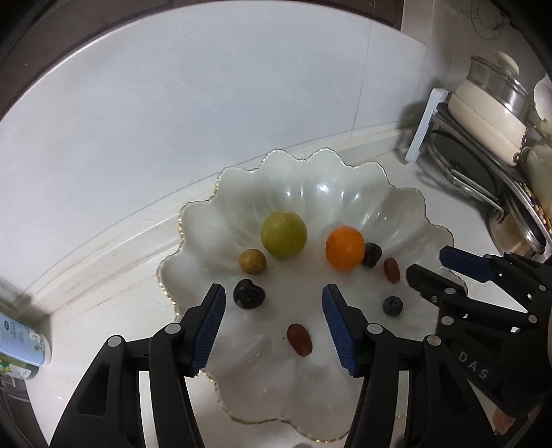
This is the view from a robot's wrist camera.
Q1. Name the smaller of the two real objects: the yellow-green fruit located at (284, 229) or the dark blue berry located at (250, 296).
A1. The dark blue berry.

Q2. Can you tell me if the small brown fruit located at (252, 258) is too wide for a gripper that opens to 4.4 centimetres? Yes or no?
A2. No.

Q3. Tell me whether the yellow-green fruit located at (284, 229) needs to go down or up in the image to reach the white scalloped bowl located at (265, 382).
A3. Down.

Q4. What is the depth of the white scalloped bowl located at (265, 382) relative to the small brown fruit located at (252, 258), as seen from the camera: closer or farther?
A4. Closer.

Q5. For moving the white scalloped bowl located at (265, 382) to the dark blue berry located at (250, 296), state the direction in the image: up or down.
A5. Up.

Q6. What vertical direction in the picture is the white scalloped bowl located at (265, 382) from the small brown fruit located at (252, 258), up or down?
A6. Down.

